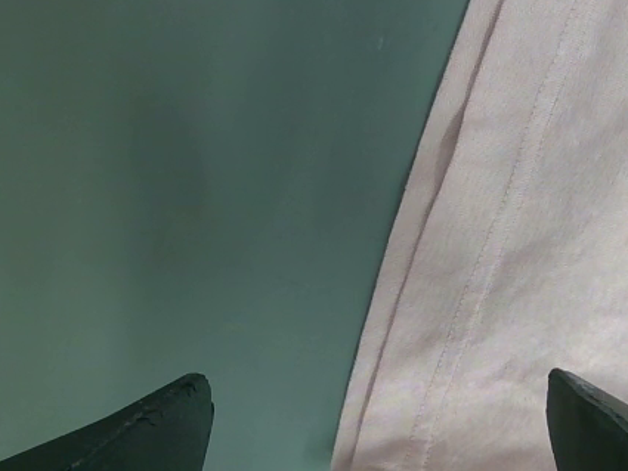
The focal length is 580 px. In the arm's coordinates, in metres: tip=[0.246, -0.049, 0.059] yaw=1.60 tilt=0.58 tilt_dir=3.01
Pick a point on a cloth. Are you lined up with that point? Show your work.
Cloth: at (619, 211)
Where the gripper would land: (363, 331)
Gap right in the image ≈ 0.081 m
Gap up in the image ≈ 0.039 m
Image right, in the arm's axes = (cos(yaw), sin(yaw)) = (cos(1.60), sin(1.60)) = (-0.029, 1.000)
Image up, in the arm's axes = (-sin(yaw), cos(yaw)) = (-1.000, -0.029)
Move = gap right * image right + gap up * image up = 0.081 * (-0.029, 1.000) + 0.039 * (-1.000, -0.029) = (-0.041, 0.080) m
Goal = tip + move = (0.246, -0.049) + (-0.041, 0.080) = (0.205, 0.031) m
Distance to move = sqrt((-0.041)^2 + 0.080^2) = 0.090 m
Lined up (within 0.02 m)? 0.090 >= 0.02, so no
